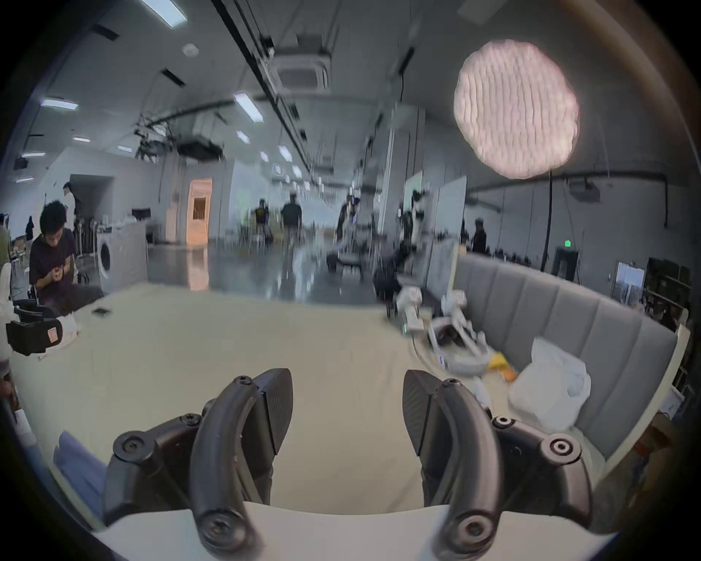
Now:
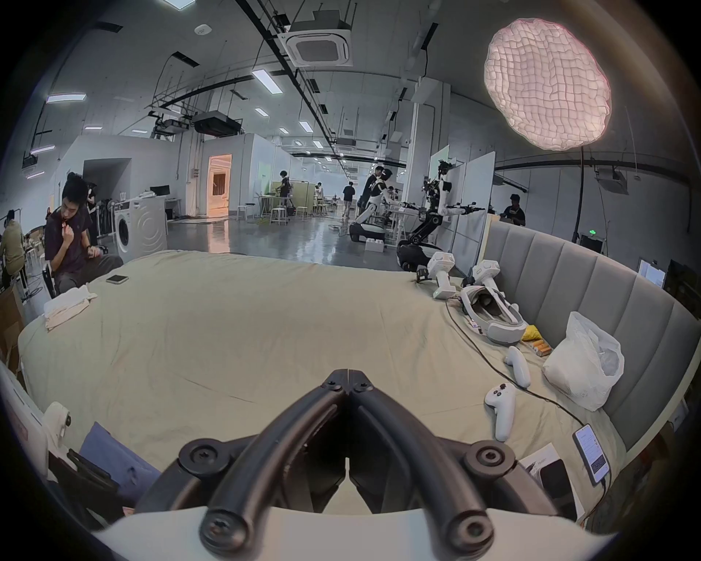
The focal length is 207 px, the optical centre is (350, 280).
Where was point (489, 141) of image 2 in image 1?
[462, 163]
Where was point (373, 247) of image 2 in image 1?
[350, 276]
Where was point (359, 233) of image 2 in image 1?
[336, 263]
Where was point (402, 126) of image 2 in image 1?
[378, 153]
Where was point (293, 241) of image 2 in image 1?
[272, 271]
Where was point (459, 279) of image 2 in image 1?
[429, 312]
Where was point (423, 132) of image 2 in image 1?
[399, 158]
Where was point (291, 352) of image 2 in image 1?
hidden
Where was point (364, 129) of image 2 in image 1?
[342, 155]
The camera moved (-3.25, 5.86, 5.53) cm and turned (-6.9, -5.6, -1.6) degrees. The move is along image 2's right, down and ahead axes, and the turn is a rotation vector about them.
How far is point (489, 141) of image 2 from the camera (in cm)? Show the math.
Match in image 1: (462, 163)
Lens distortion: too large to triangulate
Depth ~ 473.6 cm
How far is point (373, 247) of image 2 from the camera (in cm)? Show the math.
Match in image 1: (350, 276)
Lens distortion: small
With the camera's turn undone = (350, 276) rotated by (6.9, 5.6, 1.6) degrees = (371, 251)
Parallax in y = 251 - 247 = 4 px, too small to triangulate
Depth ~ 349.8 cm
